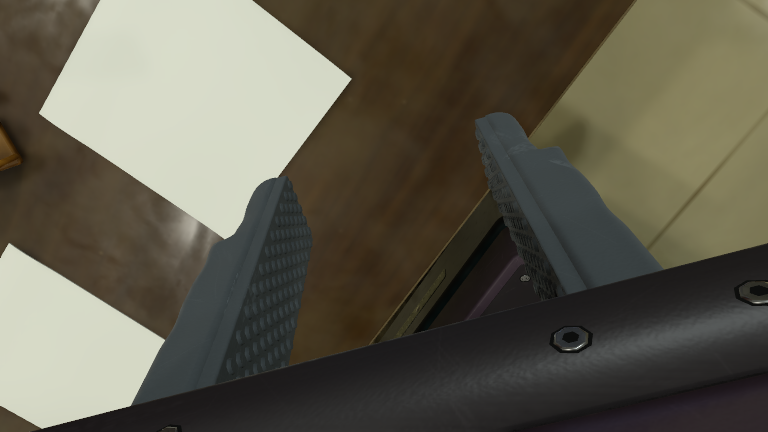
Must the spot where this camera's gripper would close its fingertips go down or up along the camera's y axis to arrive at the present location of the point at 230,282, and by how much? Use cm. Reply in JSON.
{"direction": "down", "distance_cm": 2.5}

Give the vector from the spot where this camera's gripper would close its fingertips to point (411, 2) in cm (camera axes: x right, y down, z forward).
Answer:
(1.4, -11.1, 15.1)

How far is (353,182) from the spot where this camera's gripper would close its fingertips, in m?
0.20

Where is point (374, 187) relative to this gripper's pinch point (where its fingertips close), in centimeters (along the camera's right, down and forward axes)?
(-0.8, -0.8, 19.6)

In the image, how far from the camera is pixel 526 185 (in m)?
0.13

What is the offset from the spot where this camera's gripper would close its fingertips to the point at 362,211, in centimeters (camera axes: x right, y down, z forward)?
(-1.6, 0.8, 20.3)

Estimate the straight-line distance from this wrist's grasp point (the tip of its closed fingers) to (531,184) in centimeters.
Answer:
6.6

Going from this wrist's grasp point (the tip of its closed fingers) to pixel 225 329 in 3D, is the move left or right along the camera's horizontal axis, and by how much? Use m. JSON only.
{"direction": "left", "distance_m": 0.032}

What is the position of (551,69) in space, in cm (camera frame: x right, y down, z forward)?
(9.8, -8.6, 34.8)

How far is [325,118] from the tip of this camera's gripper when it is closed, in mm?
190

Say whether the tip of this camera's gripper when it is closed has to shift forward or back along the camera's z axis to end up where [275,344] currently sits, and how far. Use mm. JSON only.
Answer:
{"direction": "back", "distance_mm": 53}

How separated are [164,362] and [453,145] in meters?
0.28

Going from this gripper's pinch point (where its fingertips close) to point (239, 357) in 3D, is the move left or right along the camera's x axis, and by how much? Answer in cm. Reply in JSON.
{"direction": "left", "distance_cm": 2.9}

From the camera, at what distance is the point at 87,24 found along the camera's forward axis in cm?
34.8

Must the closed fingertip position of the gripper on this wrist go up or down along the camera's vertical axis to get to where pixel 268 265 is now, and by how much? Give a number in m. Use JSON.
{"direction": "down", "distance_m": 0.022}

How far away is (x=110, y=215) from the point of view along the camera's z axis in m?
0.40

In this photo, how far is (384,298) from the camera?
1.359 feet

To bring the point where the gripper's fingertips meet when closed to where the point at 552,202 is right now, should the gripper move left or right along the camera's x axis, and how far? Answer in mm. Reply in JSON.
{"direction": "right", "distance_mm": 31}

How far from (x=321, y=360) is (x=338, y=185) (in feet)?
1.01

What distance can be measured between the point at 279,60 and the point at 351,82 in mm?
44
